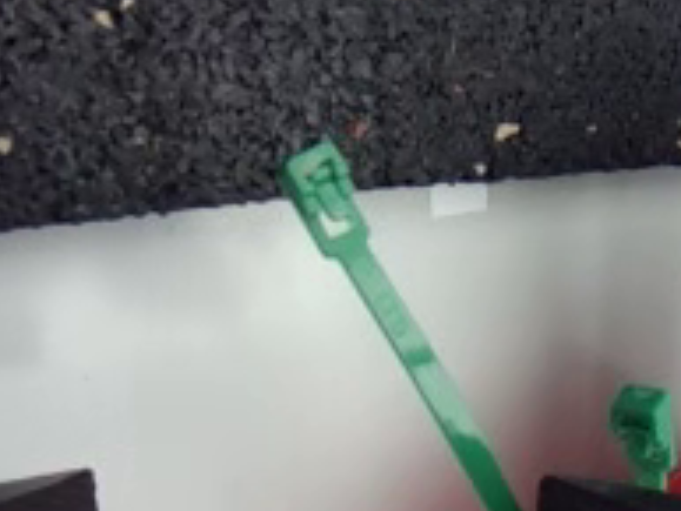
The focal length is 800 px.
What's the range from the camera to pixel (407,100)? Tell me briefly.

The image puts pixel (407,100) at a depth of 15.2 centimetres.

If you measured straight from pixel (382,403) to pixel (273,435) with a ruler, what would you get? Tell me briefly.

The distance separating pixel (382,403) and pixel (273,435) is roughly 2.6 centimetres.

Can you tell me whether pixel (86,89) or pixel (340,435) is closer to the camera? Answer in a sentence.

In the depth comparison of pixel (86,89) and pixel (340,435), the closer one is pixel (86,89).

between pixel (456,230) and pixel (192,125) which is further from camera
Answer in a sentence.

Of pixel (456,230) and pixel (192,125), the one with the larger depth is pixel (456,230).

depth from camera for pixel (382,403)
Tell me briefly.

Looking through the camera, pixel (382,403) is about 17.6 centimetres away.

Measure how far pixel (456,230) and pixel (86,89) are from each other. Tell me briefly.

The distance from pixel (456,230) to pixel (86,89) is 8.7 centimetres.

